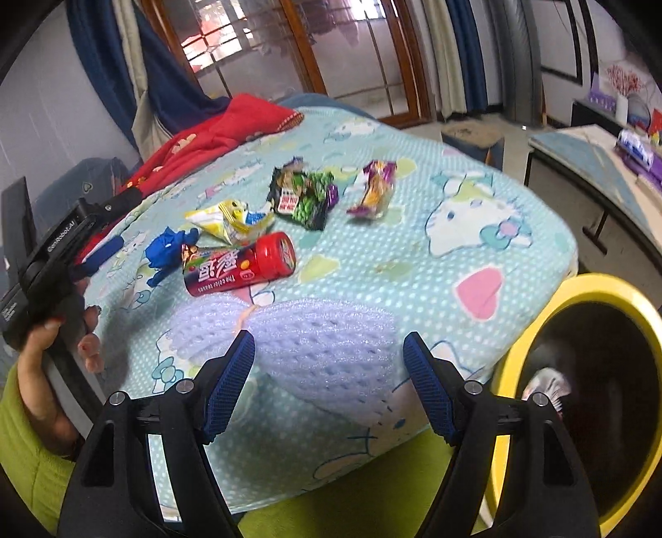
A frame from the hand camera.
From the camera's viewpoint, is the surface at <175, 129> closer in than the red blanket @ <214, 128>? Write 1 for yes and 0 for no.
0
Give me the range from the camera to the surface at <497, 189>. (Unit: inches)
about 7.3 in
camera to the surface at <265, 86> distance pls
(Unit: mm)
about 1376 mm
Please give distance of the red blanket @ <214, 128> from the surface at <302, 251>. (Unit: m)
about 0.494 m
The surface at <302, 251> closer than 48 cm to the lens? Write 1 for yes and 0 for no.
1
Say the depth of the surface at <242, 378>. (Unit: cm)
about 9.9 cm
